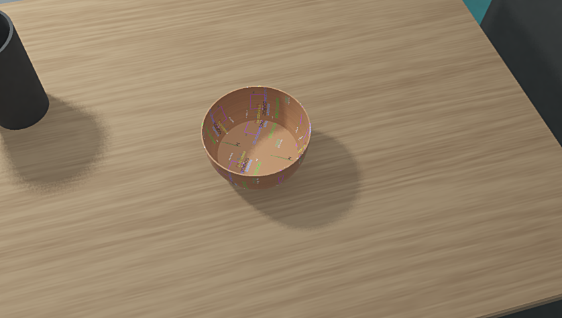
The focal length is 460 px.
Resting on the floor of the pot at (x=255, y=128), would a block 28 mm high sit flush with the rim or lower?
Yes

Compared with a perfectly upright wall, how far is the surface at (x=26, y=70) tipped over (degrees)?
Approx. 7 degrees

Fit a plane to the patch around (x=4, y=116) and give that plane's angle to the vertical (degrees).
Approx. 7 degrees

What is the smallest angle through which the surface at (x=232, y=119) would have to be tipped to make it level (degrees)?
Approx. 69 degrees

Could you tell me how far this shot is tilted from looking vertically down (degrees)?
Approx. 31 degrees

